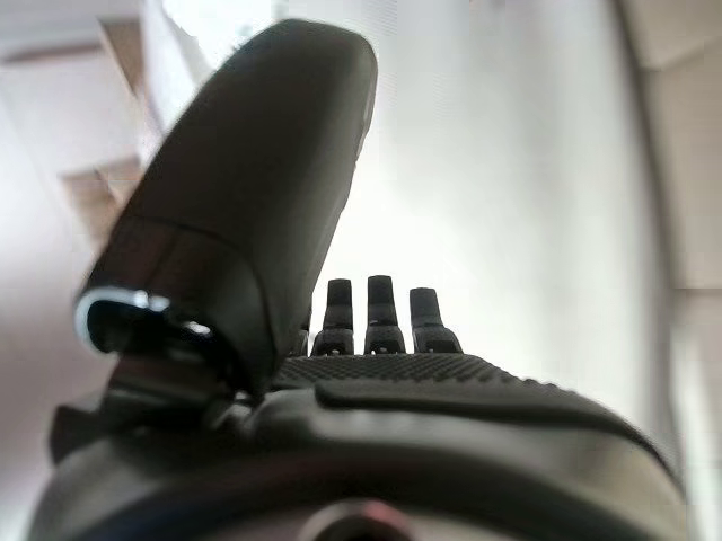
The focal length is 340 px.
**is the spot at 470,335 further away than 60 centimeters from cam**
Nope.

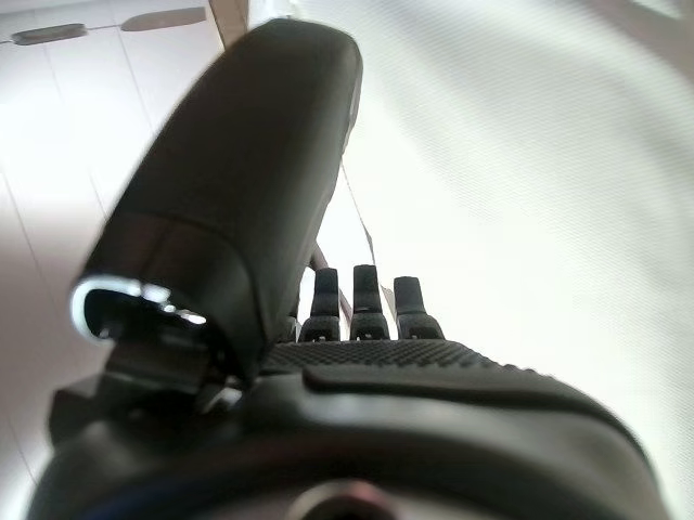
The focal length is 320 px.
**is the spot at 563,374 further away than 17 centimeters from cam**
Yep.

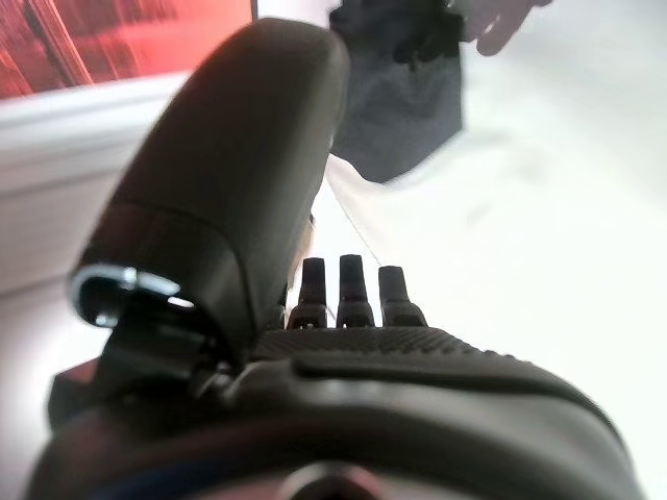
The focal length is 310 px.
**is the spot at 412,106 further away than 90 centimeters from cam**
Nope.

